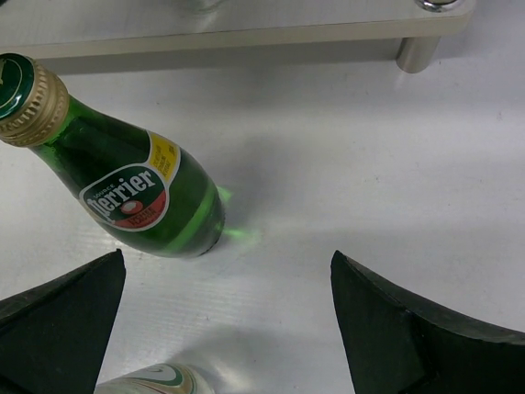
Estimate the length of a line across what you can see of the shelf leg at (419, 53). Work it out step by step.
Real span ~ 2.5 cm
Edges: (400, 47), (432, 57)
Apparent span = sqrt((432 - 400)**2 + (57 - 47)**2) = 34 px
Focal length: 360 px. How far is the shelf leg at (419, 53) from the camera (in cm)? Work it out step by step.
Depth = focal length * real span / apparent span = 360 * 2.5 / 34 = 26.5 cm
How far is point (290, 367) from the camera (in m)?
0.25
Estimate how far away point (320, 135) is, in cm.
28.3
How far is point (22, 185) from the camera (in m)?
0.33
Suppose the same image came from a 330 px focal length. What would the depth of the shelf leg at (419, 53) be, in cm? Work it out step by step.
Depth = focal length * real span / apparent span = 330 * 2.5 / 34 = 24.3 cm
